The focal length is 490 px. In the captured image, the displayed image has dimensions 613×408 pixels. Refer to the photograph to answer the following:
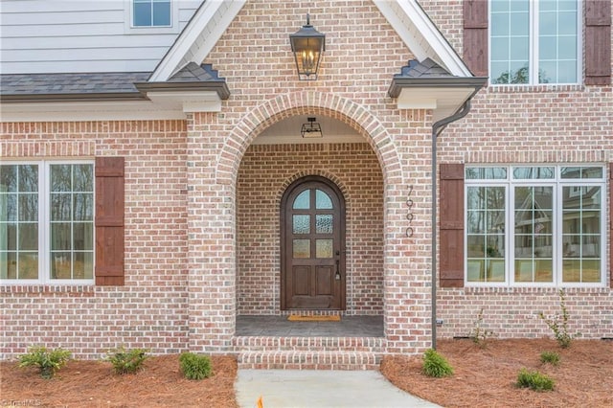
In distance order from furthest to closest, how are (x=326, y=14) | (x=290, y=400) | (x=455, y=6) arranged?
(x=455, y=6)
(x=326, y=14)
(x=290, y=400)

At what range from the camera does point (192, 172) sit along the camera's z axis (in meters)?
6.37

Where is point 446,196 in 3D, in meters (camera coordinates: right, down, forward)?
(2.24, -0.11, 7.76)

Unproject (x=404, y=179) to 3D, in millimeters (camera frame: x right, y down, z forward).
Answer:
(1264, -315, 6254)

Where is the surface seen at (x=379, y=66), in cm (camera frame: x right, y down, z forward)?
(95, -178, 630)

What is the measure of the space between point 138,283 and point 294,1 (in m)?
4.37

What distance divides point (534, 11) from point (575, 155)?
241cm

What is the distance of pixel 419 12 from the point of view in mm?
5941

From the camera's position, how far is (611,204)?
766 centimetres

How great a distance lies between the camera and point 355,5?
20.6ft

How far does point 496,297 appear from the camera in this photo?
7.74m

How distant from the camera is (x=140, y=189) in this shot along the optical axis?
22.5 ft

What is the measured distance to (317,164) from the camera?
8.64 metres

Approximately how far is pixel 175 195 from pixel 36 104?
225 cm

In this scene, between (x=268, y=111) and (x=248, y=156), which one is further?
(x=248, y=156)

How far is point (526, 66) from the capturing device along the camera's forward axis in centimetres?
788

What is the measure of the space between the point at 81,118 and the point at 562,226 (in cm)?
754

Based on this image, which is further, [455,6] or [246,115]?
[455,6]

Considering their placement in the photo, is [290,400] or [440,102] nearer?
[290,400]

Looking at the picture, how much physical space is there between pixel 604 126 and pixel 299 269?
5.50 m

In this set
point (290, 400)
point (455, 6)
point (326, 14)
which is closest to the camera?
point (290, 400)

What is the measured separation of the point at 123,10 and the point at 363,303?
6.26 metres

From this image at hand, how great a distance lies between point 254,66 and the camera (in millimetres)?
6363
